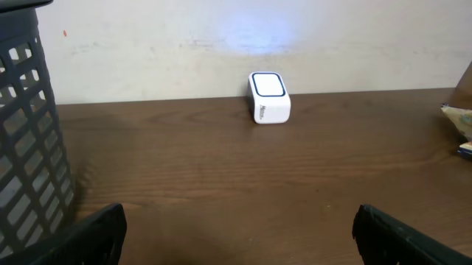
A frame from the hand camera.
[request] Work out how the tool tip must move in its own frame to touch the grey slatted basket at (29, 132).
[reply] left 195 millimetres / down 25 millimetres / forward 128 millimetres
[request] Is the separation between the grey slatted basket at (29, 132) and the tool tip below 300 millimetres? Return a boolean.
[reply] true
